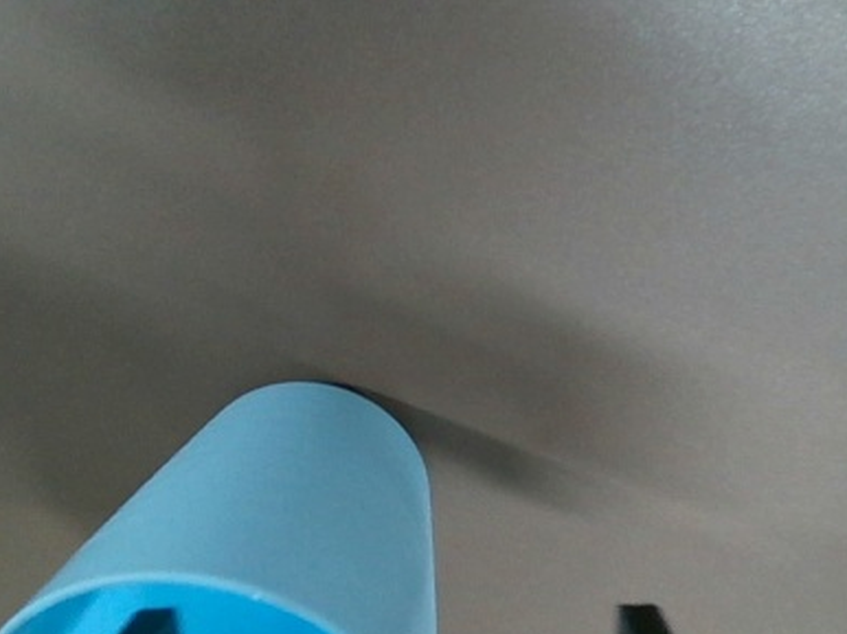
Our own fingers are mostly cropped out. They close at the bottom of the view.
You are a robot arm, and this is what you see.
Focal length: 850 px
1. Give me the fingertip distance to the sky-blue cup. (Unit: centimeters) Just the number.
4.4
